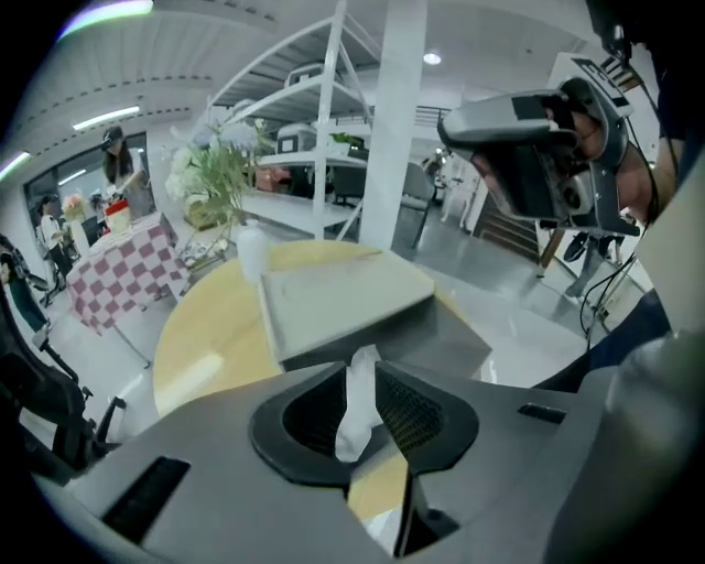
Prompt: Estimate, in the real 3D scene, the distance from the spot at <495, 343> to the spot at <307, 179>. (Unit: metres)
Response: Between the spot at <495, 343> and the spot at <307, 179>, the distance is 2.5 m.

Prompt: From this vantage point, how far off is the spot at <307, 179>, in metres?
Response: The estimated depth of the spot at <307, 179> from the camera is 1.9 m.

Prompt: Does the spot at <479, 219> fall at a range of less than 5 m from the camera? True or false?
Response: true

Prompt: Which of these is closer to the viewer: the spot at <495, 343> or the spot at <273, 174>?
Response: The nearer to the camera, of the spot at <495, 343> and the spot at <273, 174>, is the spot at <495, 343>.

